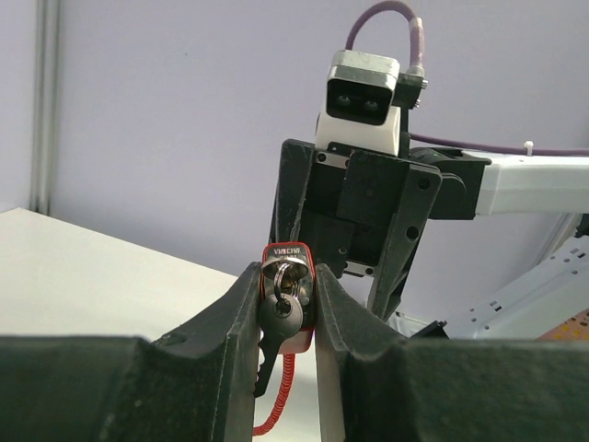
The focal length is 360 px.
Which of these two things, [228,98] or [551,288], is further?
[228,98]

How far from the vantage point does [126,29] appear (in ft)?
2.095

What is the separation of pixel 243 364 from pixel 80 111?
30.76 inches

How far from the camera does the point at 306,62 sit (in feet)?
2.060

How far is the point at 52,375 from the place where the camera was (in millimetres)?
32

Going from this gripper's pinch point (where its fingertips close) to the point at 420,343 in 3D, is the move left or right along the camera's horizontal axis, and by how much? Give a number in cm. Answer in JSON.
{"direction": "right", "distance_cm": 1.6}

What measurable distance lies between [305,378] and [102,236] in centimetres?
49.5

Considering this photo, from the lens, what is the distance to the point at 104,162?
0.730 metres

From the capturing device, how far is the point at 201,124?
0.686m

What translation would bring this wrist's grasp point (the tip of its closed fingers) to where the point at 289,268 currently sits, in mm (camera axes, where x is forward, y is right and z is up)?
(-26, 1, 4)

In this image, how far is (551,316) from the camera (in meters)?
0.390

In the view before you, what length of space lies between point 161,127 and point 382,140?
1.870 ft

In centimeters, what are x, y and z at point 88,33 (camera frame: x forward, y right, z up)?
(64.6, -38.0, 35.1)

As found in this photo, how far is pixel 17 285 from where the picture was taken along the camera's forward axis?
522 mm

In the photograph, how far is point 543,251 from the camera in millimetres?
708

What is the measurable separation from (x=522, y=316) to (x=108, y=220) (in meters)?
0.771

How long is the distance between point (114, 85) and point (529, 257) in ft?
2.906

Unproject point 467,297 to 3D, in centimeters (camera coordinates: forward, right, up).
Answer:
(76.4, 36.8, -15.5)

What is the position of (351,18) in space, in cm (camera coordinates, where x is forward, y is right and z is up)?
(59.5, 9.1, 34.7)

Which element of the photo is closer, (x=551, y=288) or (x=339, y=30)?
(x=551, y=288)

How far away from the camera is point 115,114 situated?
694mm

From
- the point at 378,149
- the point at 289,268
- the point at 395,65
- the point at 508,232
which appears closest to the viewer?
the point at 289,268

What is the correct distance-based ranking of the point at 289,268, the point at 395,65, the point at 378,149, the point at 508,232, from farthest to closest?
the point at 508,232 → the point at 378,149 → the point at 395,65 → the point at 289,268

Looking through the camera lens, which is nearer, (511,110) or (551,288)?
(551,288)

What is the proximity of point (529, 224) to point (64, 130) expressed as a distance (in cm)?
94.4

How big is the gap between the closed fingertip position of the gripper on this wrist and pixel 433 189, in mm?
122

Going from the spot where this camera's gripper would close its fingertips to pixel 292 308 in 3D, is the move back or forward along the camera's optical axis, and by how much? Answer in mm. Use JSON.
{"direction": "back", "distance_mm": 34}
